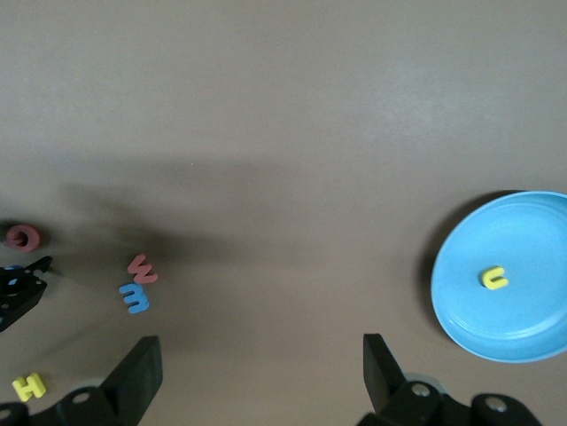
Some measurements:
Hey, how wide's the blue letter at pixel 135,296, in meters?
0.027 meters
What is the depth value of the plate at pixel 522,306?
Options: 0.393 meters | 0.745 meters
0.393 meters
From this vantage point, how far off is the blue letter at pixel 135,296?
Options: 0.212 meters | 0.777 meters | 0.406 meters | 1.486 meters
0.406 meters
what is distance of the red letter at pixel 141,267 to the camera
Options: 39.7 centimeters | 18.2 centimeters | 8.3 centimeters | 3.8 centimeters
39.7 centimeters
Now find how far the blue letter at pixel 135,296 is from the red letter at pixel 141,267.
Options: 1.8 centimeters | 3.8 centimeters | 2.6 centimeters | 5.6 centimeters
3.8 centimeters
